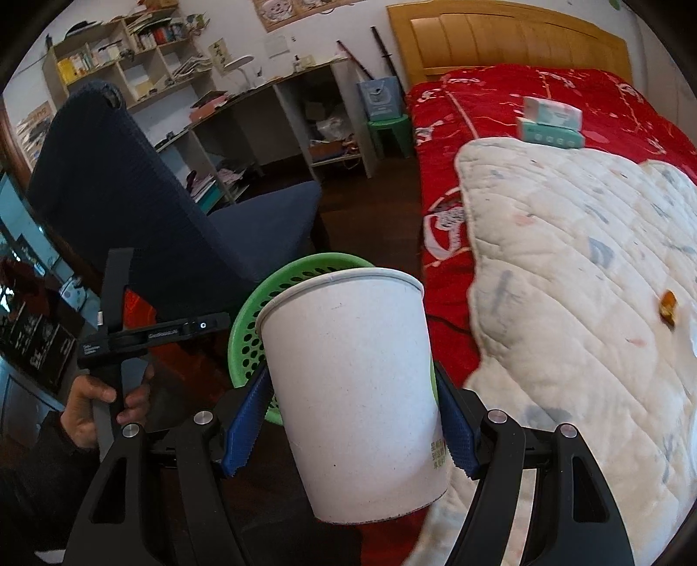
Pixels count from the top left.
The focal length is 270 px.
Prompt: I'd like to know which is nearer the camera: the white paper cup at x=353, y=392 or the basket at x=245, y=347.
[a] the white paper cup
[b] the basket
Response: a

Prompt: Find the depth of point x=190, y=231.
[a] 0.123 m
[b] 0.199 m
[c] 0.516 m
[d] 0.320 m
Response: d

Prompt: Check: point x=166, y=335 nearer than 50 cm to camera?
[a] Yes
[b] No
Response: a

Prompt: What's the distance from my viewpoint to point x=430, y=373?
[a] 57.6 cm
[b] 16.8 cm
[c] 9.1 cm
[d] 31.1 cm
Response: c

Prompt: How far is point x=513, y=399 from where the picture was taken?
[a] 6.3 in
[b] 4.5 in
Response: a

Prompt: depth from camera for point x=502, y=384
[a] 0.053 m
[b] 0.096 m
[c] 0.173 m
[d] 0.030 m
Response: c

